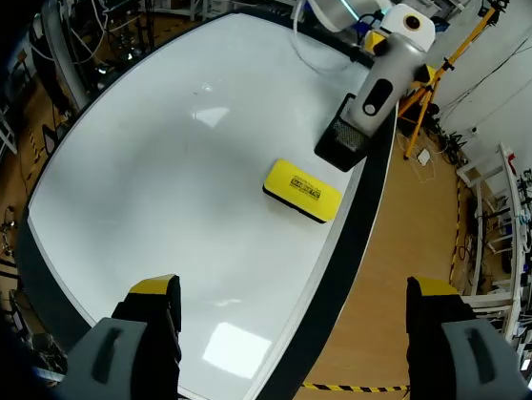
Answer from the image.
The physical width of the yellow eraser located at (287, 183) comes out to 0.05 m.
The object referred to as the yellow eraser located at (287, 183) is roughly 0.11 m long.
